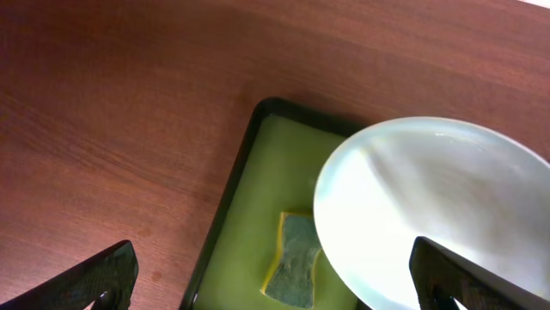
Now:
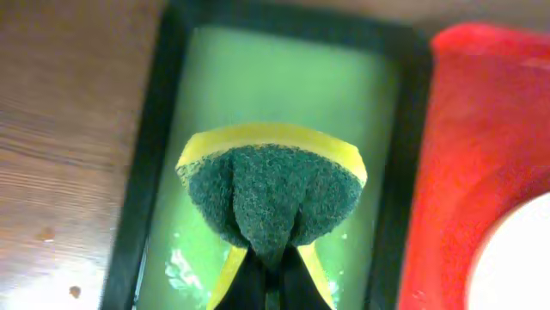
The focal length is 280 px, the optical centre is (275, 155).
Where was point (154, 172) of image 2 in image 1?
[227, 202]
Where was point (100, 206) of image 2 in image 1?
[184, 219]
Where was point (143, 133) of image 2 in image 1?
[230, 177]
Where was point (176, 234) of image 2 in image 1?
[233, 246]
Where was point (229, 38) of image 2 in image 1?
[287, 123]
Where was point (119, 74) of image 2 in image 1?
[211, 134]
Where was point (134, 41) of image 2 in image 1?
[224, 115]
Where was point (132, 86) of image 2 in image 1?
[219, 143]
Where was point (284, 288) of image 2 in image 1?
on the gripper
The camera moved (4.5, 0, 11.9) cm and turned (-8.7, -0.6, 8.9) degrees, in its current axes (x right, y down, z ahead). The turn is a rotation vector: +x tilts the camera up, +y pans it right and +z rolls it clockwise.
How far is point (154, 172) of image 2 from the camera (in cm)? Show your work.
Match in image 1: (227, 202)
Lens distortion: small
Corrected for the turn = (227, 202) rotated by (8.7, 0.6, -8.9) degrees = (235, 166)
Parallax in x = 235 − 154 = 81 px
Pixels from centre = 235 − 275 = -40 px
Depth = (focal length × move right − pixels from centre × move ahead) ÷ parallax = (280 × 4.5 − (-40) × 11.9) ÷ 81 = (1260 − (-476)) ÷ 81 = 1736 ÷ 81 = 21.4 cm
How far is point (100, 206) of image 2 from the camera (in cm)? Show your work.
Match in image 1: (184, 219)
Lens distortion: small
Corrected for the turn = (184, 219) rotated by (8.7, 0.6, -8.9) degrees = (197, 188)
Parallax in x = 197 − 100 = 97 px
Pixels from centre = 197 − 275 = -78 px
Depth = (focal length × move right − pixels from centre × move ahead) ÷ parallax = (280 × 4.5 − (-78) × 11.9) ÷ 97 = (1260 − (-928.2)) ÷ 97 = 2188.2 ÷ 97 = 22.6 cm
